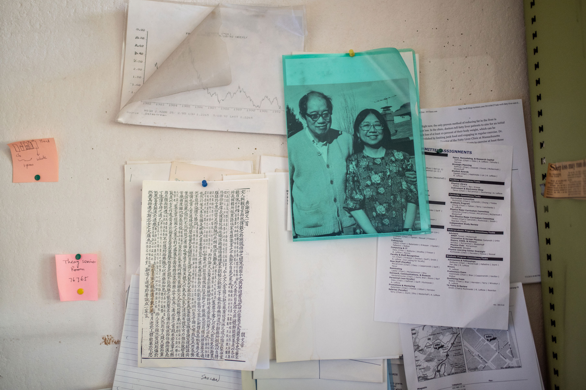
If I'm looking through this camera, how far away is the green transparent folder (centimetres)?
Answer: ~59.8 centimeters
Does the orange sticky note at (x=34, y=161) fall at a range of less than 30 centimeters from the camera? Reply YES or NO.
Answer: NO
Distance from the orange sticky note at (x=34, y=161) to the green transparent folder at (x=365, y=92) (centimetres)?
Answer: ~54.6 centimeters
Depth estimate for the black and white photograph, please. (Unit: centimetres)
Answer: ~59.2 centimeters
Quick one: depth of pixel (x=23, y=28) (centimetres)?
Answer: ~60.2 centimeters
